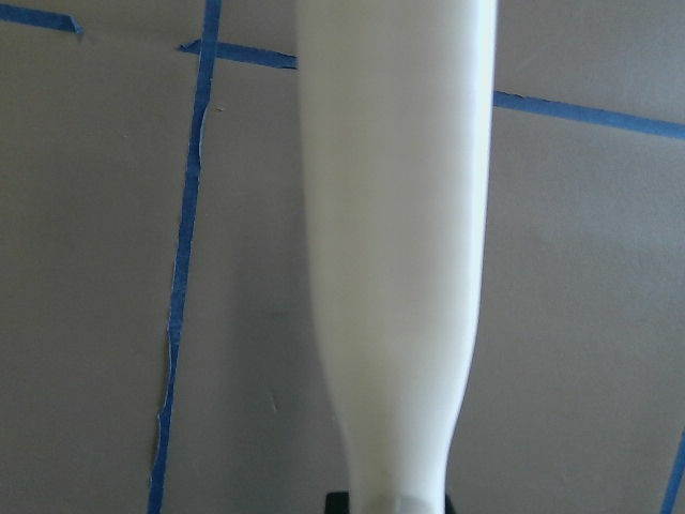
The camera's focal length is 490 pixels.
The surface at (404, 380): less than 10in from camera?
yes

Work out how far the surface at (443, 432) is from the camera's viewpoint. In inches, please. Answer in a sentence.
Its depth is about 5.1in.

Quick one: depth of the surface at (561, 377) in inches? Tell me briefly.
14.9in or so.

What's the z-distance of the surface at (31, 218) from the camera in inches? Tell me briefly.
Close to 13.2in.

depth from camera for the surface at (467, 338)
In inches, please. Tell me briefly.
Approximately 5.3in.

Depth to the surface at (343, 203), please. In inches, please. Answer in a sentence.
The camera is 5.1in from the surface at (343, 203).

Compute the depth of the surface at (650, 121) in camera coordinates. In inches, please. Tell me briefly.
Roughly 13.8in from the viewpoint.

